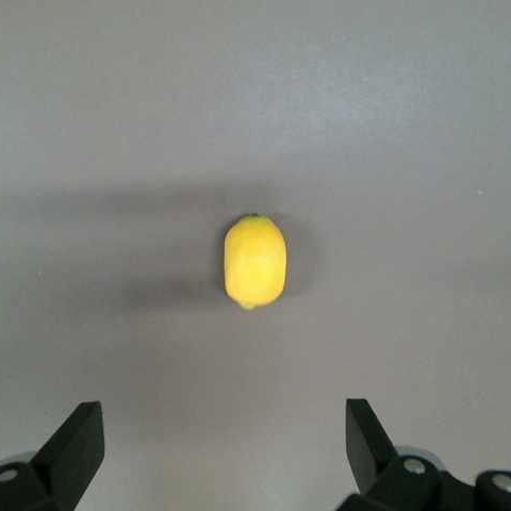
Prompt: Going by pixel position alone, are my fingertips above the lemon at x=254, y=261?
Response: No.

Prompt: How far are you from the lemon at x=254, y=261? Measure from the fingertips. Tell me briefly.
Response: From the fingertips, the distance to the lemon at x=254, y=261 comes to 21.9 cm.

